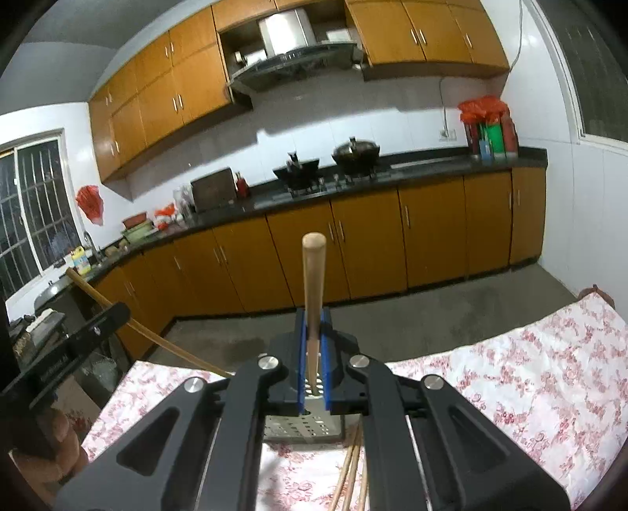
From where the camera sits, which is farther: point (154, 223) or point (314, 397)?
point (154, 223)

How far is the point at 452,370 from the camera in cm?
32.1

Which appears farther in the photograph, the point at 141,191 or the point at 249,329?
the point at 141,191

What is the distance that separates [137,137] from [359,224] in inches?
75.02

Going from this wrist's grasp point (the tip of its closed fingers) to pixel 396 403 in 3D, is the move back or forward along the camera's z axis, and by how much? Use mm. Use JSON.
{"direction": "back", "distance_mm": 72}

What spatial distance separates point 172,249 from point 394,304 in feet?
5.270

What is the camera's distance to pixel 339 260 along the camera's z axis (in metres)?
1.461

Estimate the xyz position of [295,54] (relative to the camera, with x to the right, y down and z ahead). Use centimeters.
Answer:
(-10.0, -121.1, 107.0)

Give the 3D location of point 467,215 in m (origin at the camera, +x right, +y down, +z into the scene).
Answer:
(0.939, -0.246, 1.232)

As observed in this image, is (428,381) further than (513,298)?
No

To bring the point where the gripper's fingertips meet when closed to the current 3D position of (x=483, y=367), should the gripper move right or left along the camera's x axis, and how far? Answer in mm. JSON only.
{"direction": "right", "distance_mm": 288}

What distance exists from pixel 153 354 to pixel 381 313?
1.763 meters

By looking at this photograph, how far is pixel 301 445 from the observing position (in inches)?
10.81

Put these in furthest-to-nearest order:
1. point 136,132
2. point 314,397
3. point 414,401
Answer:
point 136,132 → point 314,397 → point 414,401

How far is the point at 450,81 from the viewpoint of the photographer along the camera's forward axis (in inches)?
52.22

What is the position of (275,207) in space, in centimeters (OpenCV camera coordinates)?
(-21.4, -28.4, 136.4)

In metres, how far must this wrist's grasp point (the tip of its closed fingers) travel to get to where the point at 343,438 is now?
0.268

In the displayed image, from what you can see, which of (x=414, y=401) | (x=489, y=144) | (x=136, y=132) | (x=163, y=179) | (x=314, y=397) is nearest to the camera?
(x=414, y=401)

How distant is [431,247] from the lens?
53.02 inches

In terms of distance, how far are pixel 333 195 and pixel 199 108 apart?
1.139 metres

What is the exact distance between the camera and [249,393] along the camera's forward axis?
6.3 cm

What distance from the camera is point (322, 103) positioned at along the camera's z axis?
1574 millimetres

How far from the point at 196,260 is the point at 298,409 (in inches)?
67.97

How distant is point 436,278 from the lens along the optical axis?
143.4 cm

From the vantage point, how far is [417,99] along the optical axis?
1.452 meters

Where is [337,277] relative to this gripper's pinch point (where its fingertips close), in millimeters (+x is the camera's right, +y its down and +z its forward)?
(159, 94, 1384)

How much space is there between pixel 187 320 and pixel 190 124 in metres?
1.629
